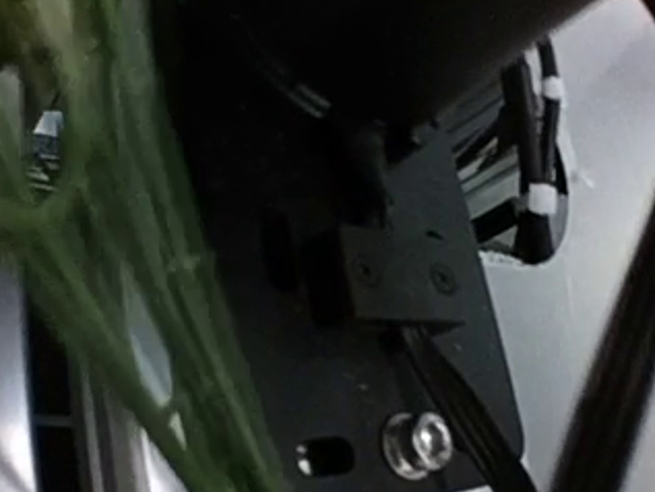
[request] How far back from the lens is the surface at (571, 395) (cm)? Roughly is fine. Write numbers in words.
[reply] seventeen centimetres
[request] How much is the distance from the surface at (232, 275) to the surface at (480, 170) (cm)? Roughly is fine. Write numbers in words.
[reply] nine centimetres
[request] Along the camera's viewing axis, how much farther is the surface at (232, 275) than the surface at (596, 422) (cm)? Roughly is fine. Write numbers in words.
[reply] four centimetres
[request] Based on this photo, what's the distance between the surface at (596, 422) and the surface at (571, 395) (cm)? Roughly is fine. Write numbers in words.
[reply] eleven centimetres
[request] Compute the depth of the surface at (480, 17) in camera coordinates. Answer in cm. Roughly is fine. Write numbers in words.
[reply] ten centimetres
